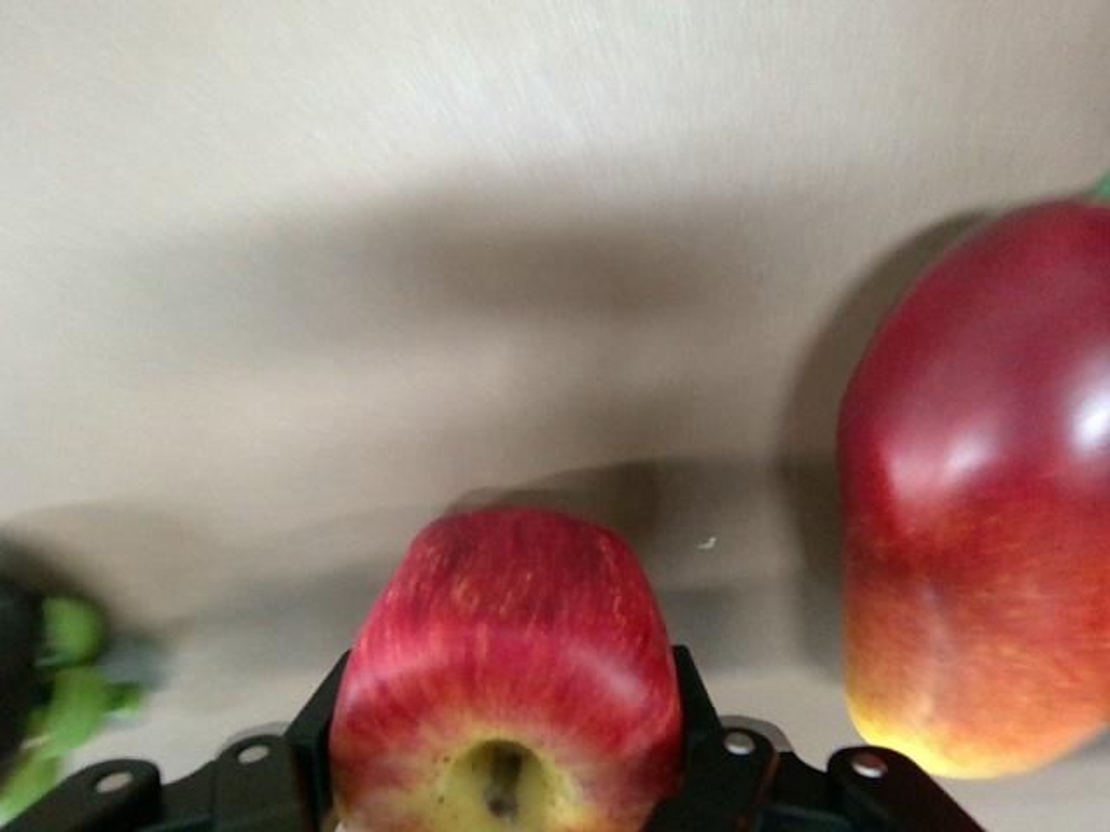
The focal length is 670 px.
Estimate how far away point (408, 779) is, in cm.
11.8
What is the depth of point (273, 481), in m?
0.164
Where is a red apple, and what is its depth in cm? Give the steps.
Pixel: (507, 701)
Opposite edges: (346, 670), (673, 670)
Apparent span = 673 - 346 = 327 px
True span: about 6.1 cm
Depth = focal length * true span / apparent span = 670 * 6.1 / 327 = 12.5 cm
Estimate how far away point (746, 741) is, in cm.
11.1
